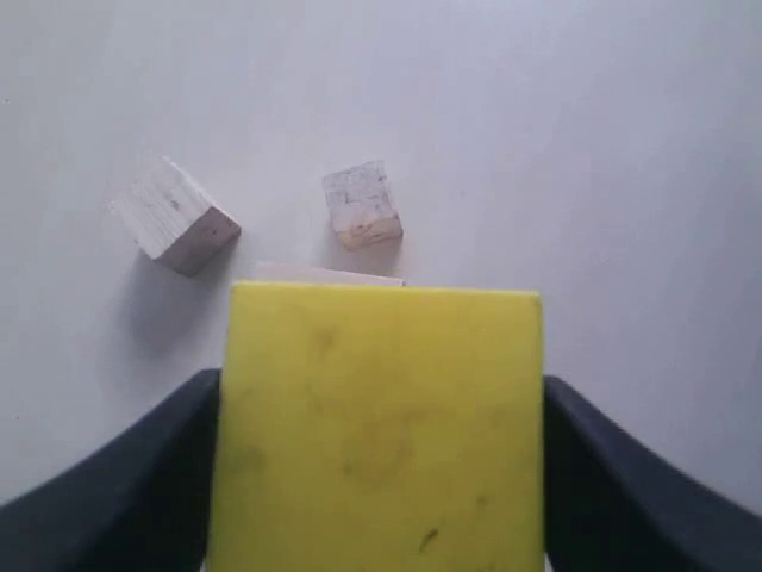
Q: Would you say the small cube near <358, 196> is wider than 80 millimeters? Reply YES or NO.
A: NO.
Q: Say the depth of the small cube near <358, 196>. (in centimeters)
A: It's 35.2 centimeters away.
